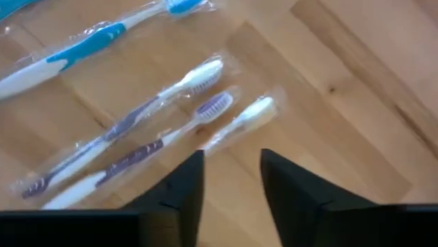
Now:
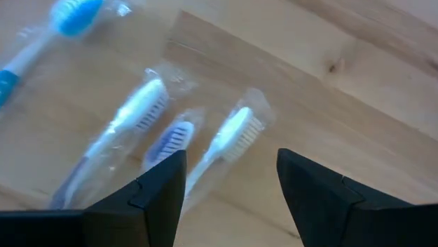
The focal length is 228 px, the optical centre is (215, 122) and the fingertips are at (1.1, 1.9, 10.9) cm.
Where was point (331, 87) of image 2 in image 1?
[328, 103]
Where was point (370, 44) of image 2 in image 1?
[361, 82]
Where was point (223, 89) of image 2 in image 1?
[258, 80]
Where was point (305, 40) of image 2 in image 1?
[319, 65]
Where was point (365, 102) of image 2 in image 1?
[348, 120]
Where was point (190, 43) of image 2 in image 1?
[245, 43]
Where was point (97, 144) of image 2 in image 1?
[166, 91]
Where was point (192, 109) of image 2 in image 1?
[235, 87]
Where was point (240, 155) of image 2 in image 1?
[255, 129]
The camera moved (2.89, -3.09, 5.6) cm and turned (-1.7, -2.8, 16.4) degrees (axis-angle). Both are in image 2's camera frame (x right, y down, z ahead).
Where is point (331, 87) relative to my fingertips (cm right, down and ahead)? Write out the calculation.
Match in image 1: (328, 103)
Lens distortion: small
Corrected for the turn = (328, 103) rotated by (1.7, 2.8, -16.4) degrees = (331, 62)
Disparity in y = 62 - 87 = -25 px
Pixels from centre = 62 - 122 = -60 px
Depth = (focal length × move down - pixels from centre × move ahead) / disparity = (228 × (-3.09) - (-60) × 5.6) / (-25) = (-704.52 - (-336)) / (-25) = -368.52 / (-25) = 14.7 cm
Right of the camera = (x - centre x) × depth / focal length = (331 - 215) × 14.7 / 228 = 7.5 cm
Down from the camera = (y - centre y) × depth / focal length = (87 - 122) × 14.7 / 228 = -2.3 cm
Offset = (right, down, depth) - fingertips = (7.5, -2.3, 14.7) - (1.1, 1.9, 10.9) = (6.4, -4.2, 3.8) cm
Between the fingers? no
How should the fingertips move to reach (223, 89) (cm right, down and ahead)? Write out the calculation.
Match in image 1: (258, 80)
Lens distortion: small
Corrected for the turn = (258, 80) rotated by (1.7, 2.8, -16.4) degrees = (255, 60)
Disparity in x = 255 - 223 = 32 px
Pixels from centre = 255 - 215 = 40 px
Depth = (focal length × move right - pixels from centre × move ahead) / disparity = (228 × 2.89 - 40 × 5.6) / 32 = (658.92 - 224) / 32 = 434.92 / 32 = 13.6 cm
Right of the camera = (x - centre x) × depth / focal length = (223 - 215) × 13.6 / 228 = 0.5 cm
Down from the camera = (y - centre y) × depth / focal length = (89 - 122) × 13.6 / 228 = -2.0 cm
Offset = (right, down, depth) - fingertips = (0.5, -2.0, 13.6) - (1.1, 1.9, 10.9) = (-0.6, -3.9, 2.7) cm
Between the fingers? no
